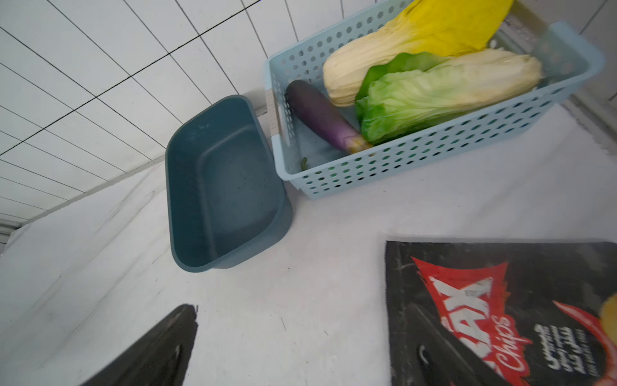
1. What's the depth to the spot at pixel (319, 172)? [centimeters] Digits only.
24.5
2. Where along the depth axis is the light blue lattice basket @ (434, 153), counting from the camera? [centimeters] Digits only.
24.8
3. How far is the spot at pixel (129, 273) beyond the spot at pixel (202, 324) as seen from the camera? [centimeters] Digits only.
8.0
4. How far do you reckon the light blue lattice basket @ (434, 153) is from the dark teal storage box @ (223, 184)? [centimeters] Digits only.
31.9
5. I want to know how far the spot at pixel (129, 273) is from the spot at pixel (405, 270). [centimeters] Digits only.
43.2
